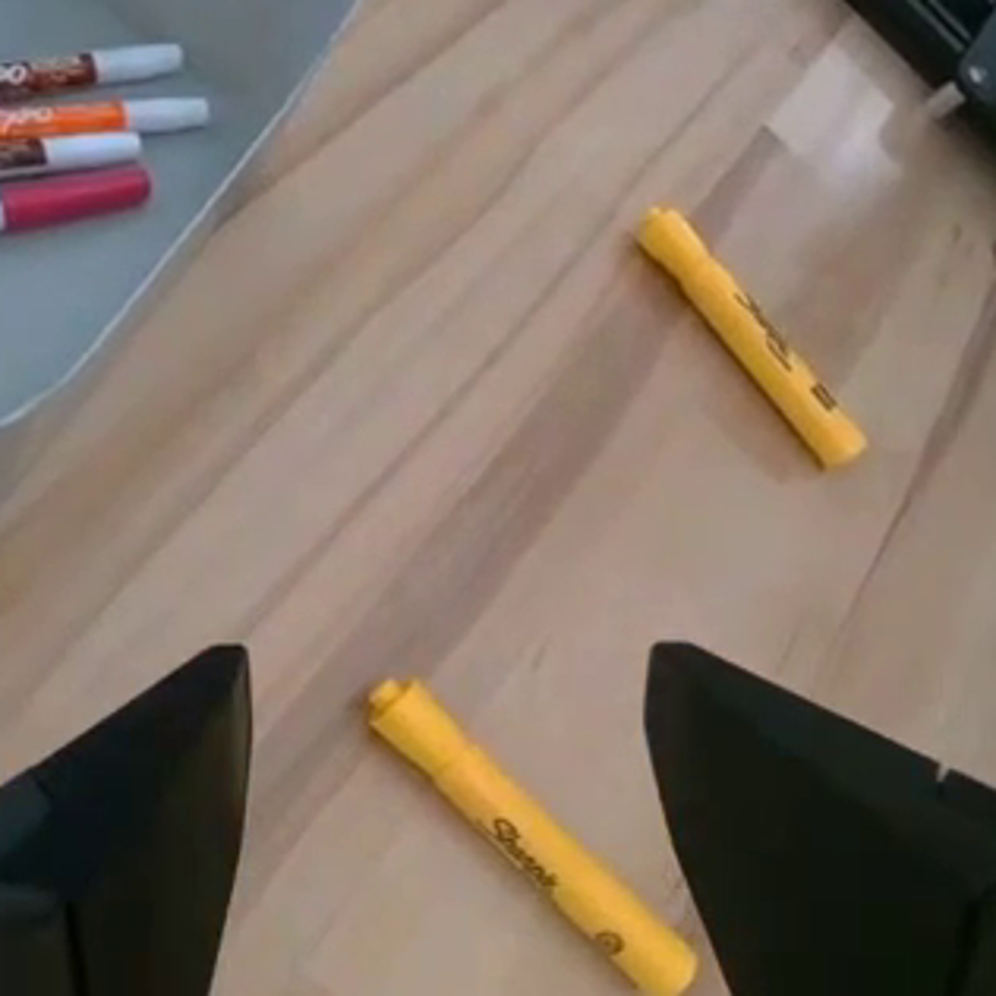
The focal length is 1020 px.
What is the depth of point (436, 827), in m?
0.293
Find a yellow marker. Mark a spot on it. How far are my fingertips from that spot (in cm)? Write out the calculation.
Where the fingertips would meet: at (459, 698), depth ≈ 11.0 cm
Yellow marker: at (414, 726), depth ≈ 28.5 cm
Ahead = object depth − fingertip depth = 28.5 − 11.0 = 17.5 cm
Right of the fingertips ≈ 0.4 cm
Down from the fingertips ≈ 3.8 cm
Distance = √(ahead² + right² + down²) = √(17.5² + 0.4² + 3.8²) = 17.9 cm
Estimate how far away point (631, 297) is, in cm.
38.8
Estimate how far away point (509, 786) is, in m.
0.288
